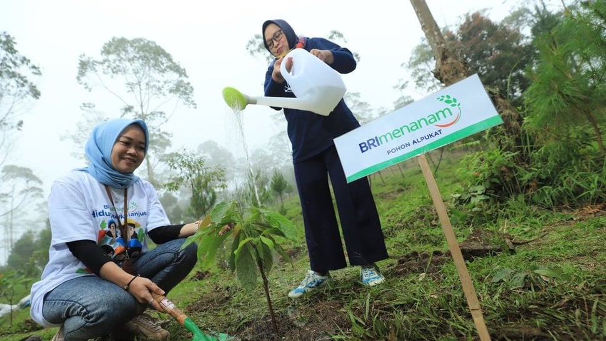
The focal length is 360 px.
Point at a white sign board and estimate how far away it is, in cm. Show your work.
Location: (417, 128)
Opposite edges: (340, 159), (489, 98)
Size in the image = sqrt((489 - 340)^2 + (159 - 98)^2) = 161 px
Actual size: about 49.7 cm
Distance from the camera = focal length * actual size / size in the image = 360 * 49.7 / 161 = 111.1 cm
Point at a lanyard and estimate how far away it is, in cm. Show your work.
Location: (117, 217)
Opposite edges: (107, 185), (127, 257)
Size in the image = sqrt((127 - 107)^2 + (257 - 185)^2) = 75 px
Actual size: about 35.5 cm
Distance from the camera = focal length * actual size / size in the image = 360 * 35.5 / 75 = 170.4 cm
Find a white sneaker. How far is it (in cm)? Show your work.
Location: (309, 283)
Opposite edges: (288, 295), (328, 273)
Size in the image = sqrt((328 - 288)^2 + (295 - 273)^2) = 46 px
Actual size: about 23.3 cm
Distance from the camera = focal length * actual size / size in the image = 360 * 23.3 / 46 = 182.3 cm
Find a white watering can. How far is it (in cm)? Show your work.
Location: (303, 85)
Opposite edges: (224, 98), (342, 80)
Size in the image = sqrt((342 - 224)^2 + (98 - 80)^2) = 119 px
Actual size: about 54.7 cm
Distance from the camera = focal length * actual size / size in the image = 360 * 54.7 / 119 = 165.5 cm
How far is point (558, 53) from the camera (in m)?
2.462
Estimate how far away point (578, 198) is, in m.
2.454
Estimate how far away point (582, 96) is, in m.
2.365
